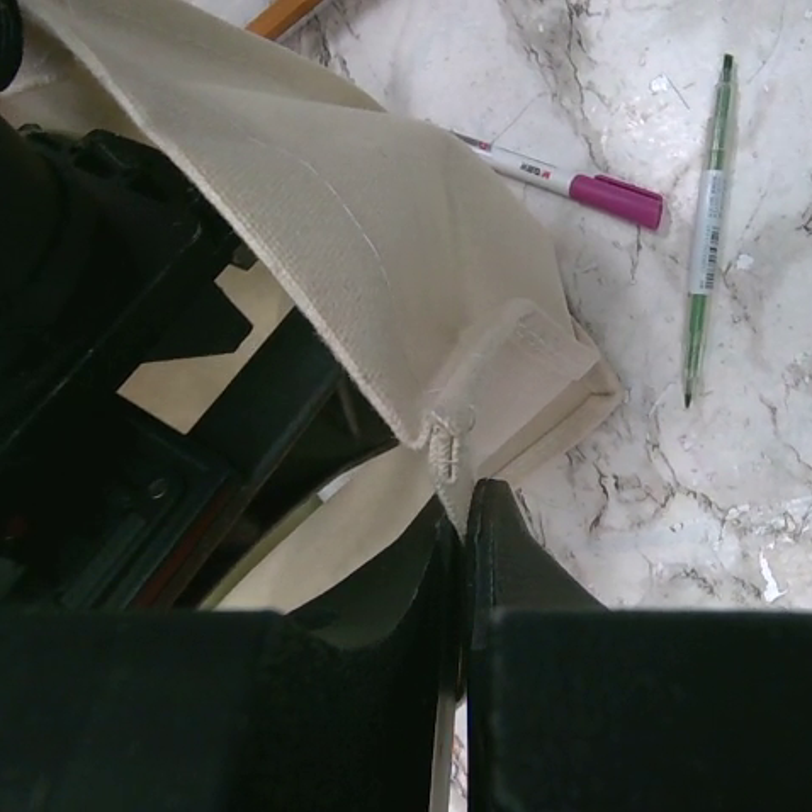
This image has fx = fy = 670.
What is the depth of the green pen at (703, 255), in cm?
26.5
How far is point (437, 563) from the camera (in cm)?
9.7
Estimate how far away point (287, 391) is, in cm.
13.8
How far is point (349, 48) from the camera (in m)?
0.344
